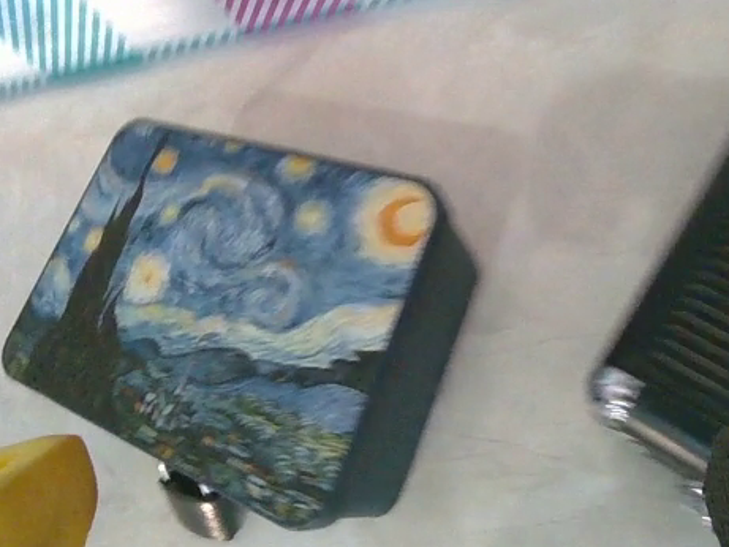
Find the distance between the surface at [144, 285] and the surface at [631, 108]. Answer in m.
Roughly 0.23 m in a straight line.
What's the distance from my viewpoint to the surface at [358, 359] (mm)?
I'd say 215 mm.
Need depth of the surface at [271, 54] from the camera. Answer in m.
That's 0.39 m.
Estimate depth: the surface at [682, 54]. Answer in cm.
Roughly 28 cm from the viewpoint.
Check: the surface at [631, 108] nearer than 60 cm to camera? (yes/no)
Yes.
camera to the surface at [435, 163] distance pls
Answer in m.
0.32 m from the camera.
